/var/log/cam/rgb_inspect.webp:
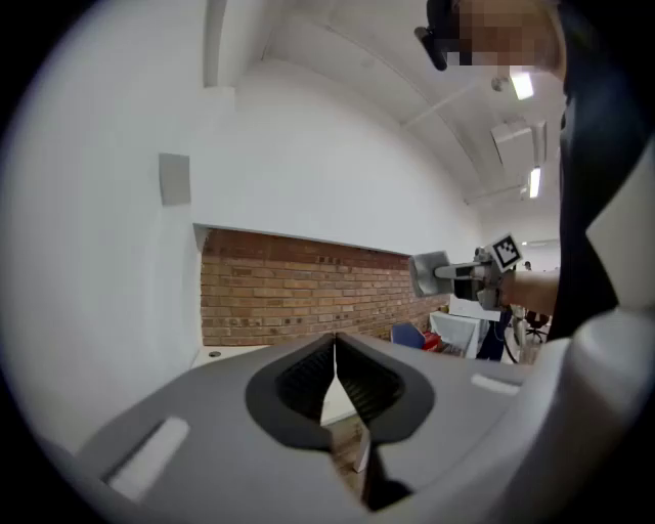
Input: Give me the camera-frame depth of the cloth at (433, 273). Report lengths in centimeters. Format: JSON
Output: {"estimate_cm": 32.1}
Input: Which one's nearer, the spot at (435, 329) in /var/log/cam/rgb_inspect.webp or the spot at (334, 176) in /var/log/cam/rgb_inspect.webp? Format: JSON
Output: {"estimate": "spot at (334, 176) in /var/log/cam/rgb_inspect.webp"}
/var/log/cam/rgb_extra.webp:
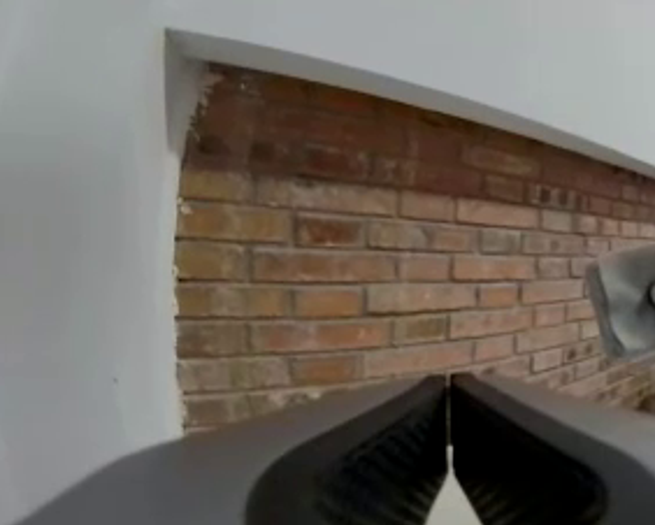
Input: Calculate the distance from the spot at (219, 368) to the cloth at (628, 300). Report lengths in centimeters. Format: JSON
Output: {"estimate_cm": 55.6}
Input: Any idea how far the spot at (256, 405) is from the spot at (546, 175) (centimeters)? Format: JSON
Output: {"estimate_cm": 76.0}
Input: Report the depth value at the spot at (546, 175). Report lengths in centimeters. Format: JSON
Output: {"estimate_cm": 68.0}
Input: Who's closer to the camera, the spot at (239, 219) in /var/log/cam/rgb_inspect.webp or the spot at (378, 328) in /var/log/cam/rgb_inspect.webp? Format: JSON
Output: {"estimate": "spot at (239, 219) in /var/log/cam/rgb_inspect.webp"}
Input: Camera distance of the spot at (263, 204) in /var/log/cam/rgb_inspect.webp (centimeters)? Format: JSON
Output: {"estimate_cm": 73.8}
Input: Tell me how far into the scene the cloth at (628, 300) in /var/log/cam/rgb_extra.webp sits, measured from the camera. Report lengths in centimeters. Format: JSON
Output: {"estimate_cm": 24.2}
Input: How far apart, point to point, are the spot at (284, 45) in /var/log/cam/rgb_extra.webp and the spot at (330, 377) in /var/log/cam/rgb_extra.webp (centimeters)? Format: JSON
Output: {"estimate_cm": 51.0}
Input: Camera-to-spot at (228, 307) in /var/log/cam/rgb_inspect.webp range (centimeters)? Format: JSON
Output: {"estimate_cm": 76.0}
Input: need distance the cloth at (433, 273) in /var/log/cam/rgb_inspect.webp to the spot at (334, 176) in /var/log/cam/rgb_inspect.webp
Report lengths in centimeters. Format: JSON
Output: {"estimate_cm": 89.2}
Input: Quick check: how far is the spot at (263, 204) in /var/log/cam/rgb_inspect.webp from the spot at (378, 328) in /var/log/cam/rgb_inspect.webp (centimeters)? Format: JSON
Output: {"estimate_cm": 128.7}
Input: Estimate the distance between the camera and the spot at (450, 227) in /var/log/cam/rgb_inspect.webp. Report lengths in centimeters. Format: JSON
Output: {"estimate_cm": 186.4}
